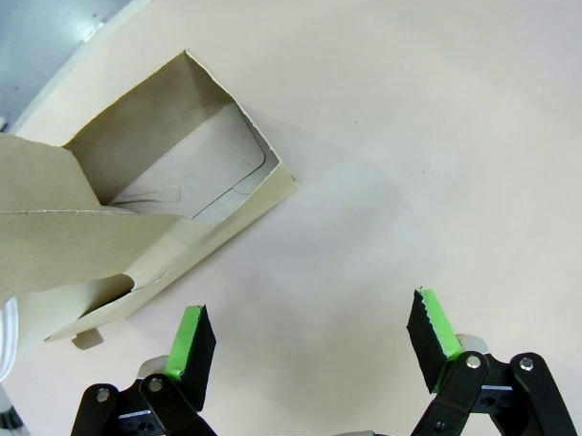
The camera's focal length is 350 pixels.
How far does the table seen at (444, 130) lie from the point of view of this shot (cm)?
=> 23.0 cm, roughly.
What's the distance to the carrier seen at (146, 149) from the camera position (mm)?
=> Around 233 mm.
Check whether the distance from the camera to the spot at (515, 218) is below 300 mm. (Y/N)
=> Y
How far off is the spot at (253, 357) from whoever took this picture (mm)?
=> That's 240 mm.
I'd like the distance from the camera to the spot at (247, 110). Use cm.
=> Approximately 25.3 cm.
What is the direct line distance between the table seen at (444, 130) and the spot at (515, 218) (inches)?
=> About 3.3 in, straight-line.
